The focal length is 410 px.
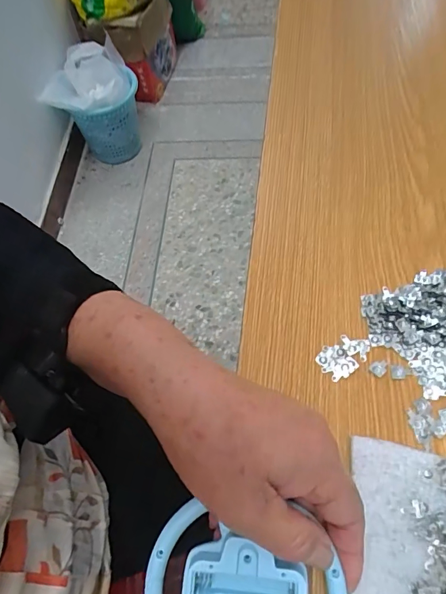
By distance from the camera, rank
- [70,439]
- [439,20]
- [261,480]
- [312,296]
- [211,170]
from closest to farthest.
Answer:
[261,480]
[312,296]
[70,439]
[439,20]
[211,170]

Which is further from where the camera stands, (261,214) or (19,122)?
(19,122)

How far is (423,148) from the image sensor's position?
445 millimetres

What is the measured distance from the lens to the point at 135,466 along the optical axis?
0.370 m

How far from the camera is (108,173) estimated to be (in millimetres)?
1555

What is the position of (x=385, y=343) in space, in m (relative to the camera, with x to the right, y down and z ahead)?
(0.117, 0.033, 0.295)

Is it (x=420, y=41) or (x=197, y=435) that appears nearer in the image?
(x=197, y=435)

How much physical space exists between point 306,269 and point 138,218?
117.6 centimetres

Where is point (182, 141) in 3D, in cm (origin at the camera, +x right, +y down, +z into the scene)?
(-17.4, -66.6, 176.8)

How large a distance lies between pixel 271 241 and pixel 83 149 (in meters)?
1.409

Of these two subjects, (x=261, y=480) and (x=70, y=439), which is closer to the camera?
(x=261, y=480)

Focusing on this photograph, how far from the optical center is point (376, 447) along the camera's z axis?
0.840 ft

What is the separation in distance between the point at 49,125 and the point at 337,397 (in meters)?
1.309

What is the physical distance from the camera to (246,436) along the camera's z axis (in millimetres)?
193

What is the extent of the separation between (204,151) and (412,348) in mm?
1535

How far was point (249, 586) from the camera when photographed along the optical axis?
8.32 inches

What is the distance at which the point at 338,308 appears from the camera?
0.312m

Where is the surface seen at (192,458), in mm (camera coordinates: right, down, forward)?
(-14, 77, 195)

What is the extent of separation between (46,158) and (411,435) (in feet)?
4.323

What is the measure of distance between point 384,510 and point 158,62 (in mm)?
1921

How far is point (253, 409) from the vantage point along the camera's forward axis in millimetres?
204

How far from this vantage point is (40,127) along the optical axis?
4.067ft

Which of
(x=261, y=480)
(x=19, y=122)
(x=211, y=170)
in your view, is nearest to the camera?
(x=261, y=480)
